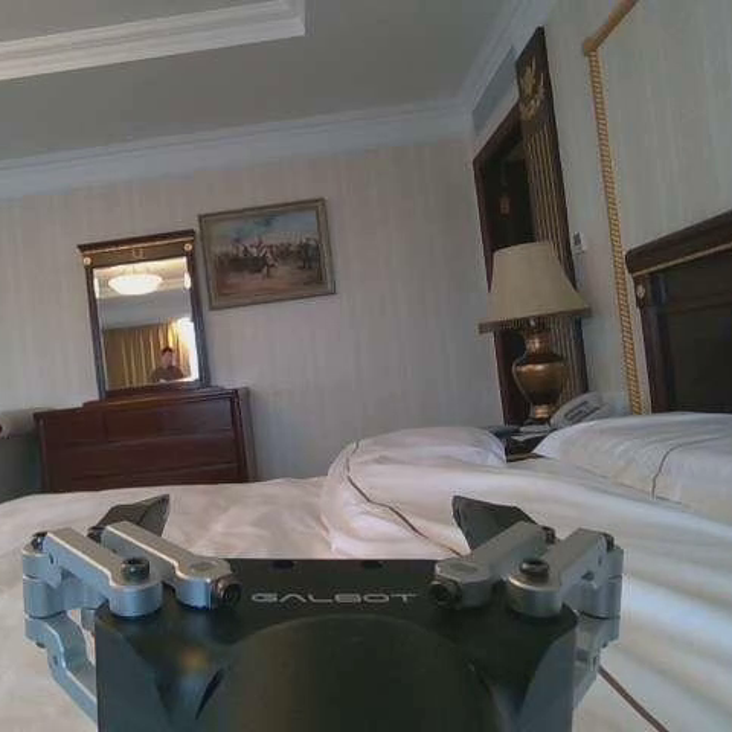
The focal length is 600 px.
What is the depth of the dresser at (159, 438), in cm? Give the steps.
True size ≈ 113.6 cm
Endpoints: (40, 446), (250, 433)
Apparent size = sqrt((250 - 40)^2 + (446 - 433)^2) = 210 px
Distance from the camera = focal length * true size / apparent size = 600 * 113.6 / 210 = 324.6 cm
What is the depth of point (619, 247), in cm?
199.0
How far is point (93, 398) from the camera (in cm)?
359.6
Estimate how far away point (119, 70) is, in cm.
274.9
